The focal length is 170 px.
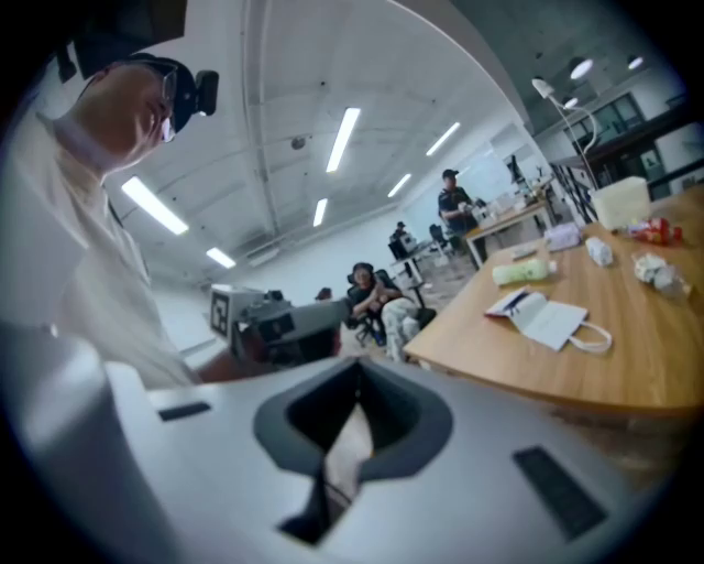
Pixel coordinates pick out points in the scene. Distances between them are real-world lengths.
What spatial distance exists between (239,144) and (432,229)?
5112mm

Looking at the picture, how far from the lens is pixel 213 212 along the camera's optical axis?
2.522 metres

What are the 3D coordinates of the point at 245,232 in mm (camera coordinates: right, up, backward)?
(-2910, 1127, -3814)

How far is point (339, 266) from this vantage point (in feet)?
17.113

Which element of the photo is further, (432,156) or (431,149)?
(432,156)

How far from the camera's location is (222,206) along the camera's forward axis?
2.570 metres

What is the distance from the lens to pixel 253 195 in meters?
2.783

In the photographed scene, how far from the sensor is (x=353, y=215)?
559.7 cm

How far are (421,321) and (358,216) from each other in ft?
16.441

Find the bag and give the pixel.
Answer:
(549, 320)

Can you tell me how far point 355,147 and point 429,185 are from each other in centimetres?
298.4

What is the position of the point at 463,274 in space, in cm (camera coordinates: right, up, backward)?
(196.6, 1.6, -272.3)

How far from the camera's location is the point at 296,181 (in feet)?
11.337

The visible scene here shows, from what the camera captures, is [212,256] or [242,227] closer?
[212,256]

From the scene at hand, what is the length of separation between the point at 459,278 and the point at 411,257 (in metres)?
1.137

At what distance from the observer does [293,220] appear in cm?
487.8

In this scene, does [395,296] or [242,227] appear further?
[242,227]

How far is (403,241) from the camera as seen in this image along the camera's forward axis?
3733 millimetres
